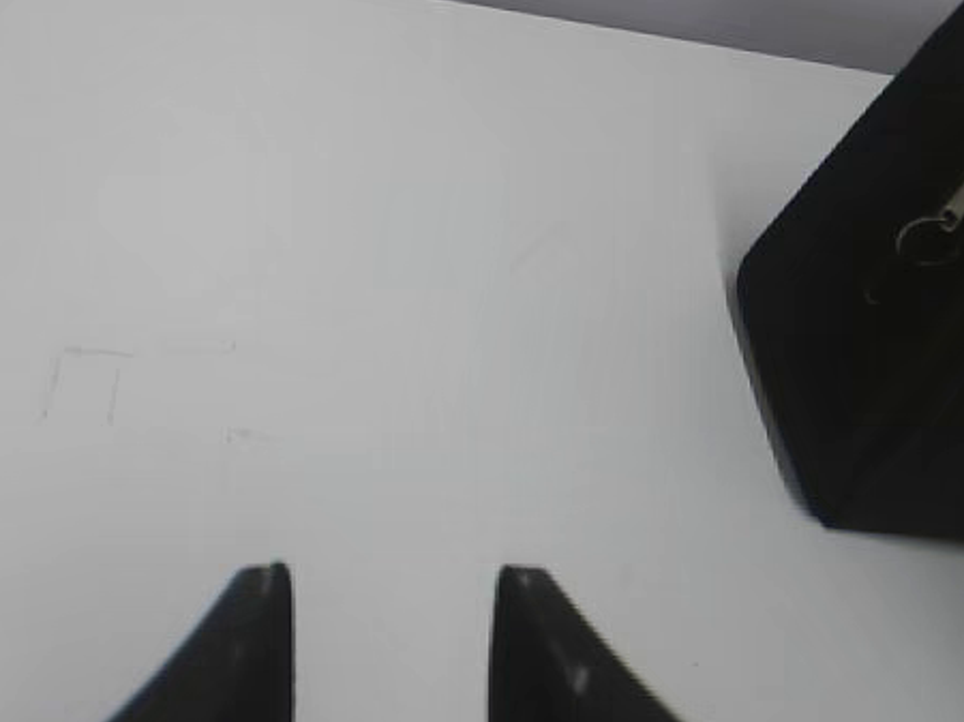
In the photo, the black bag at [898, 294] is found to the right of the gripper.
The approach depth from the fingertips to the black bag at [898, 294] is about 26.3 centimetres.
